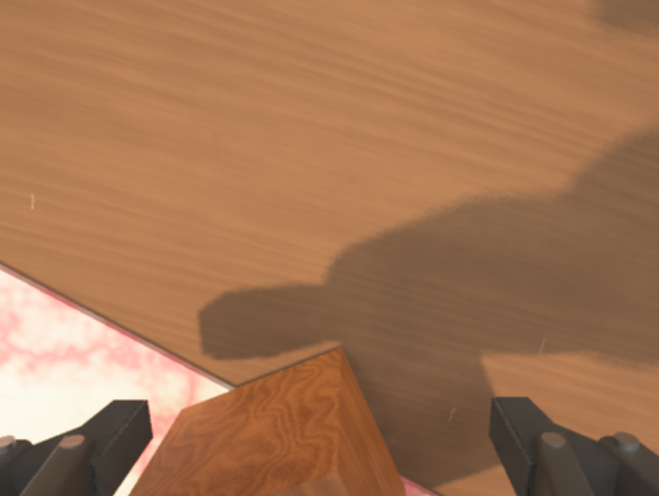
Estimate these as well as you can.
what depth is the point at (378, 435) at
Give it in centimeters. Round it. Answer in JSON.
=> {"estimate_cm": 15}
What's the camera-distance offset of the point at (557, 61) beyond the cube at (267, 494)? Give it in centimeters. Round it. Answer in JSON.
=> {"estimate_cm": 4}
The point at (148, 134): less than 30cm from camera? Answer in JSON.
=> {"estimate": true}
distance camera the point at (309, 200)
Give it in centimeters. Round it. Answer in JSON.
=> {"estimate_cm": 14}
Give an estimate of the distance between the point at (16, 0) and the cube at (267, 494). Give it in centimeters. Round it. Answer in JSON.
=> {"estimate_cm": 14}
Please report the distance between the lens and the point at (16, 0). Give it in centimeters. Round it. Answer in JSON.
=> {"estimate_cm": 13}
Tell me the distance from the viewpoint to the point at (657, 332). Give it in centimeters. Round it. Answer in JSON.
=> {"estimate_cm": 15}
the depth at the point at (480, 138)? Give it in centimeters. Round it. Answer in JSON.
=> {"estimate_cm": 13}
